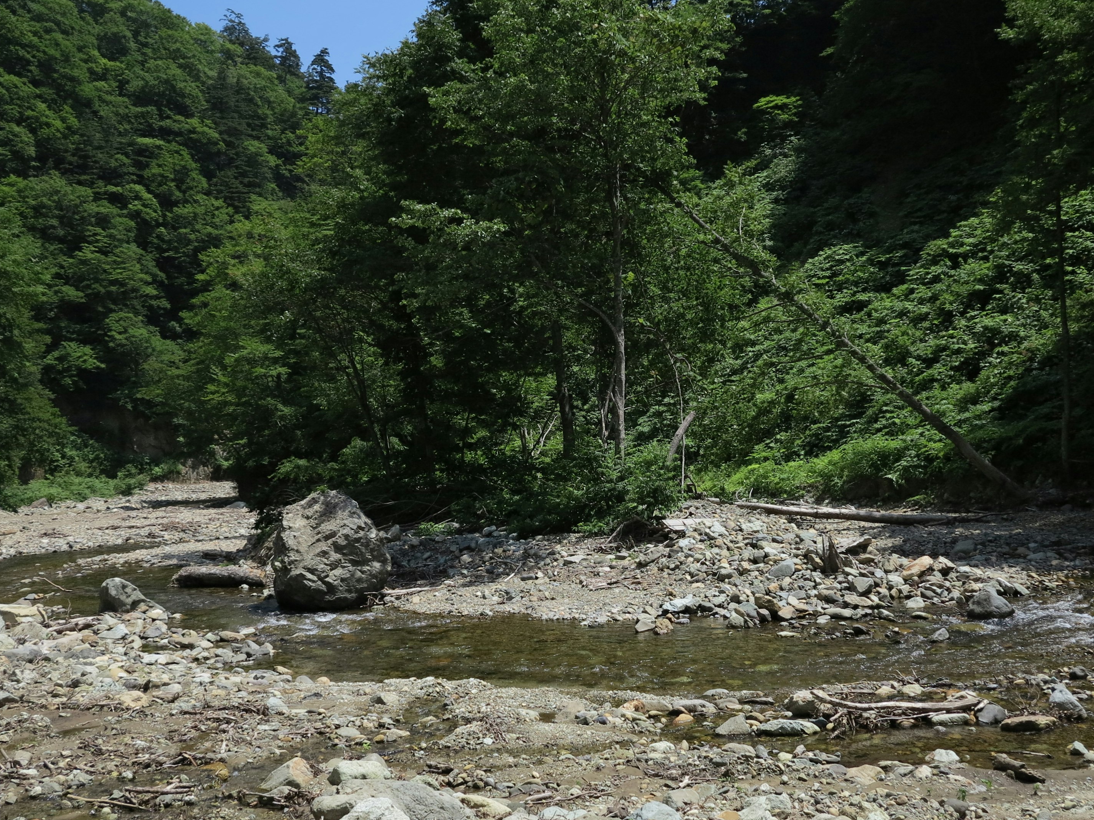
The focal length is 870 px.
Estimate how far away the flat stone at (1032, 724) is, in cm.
549.6
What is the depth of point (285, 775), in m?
4.816
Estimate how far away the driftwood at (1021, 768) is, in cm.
474.6
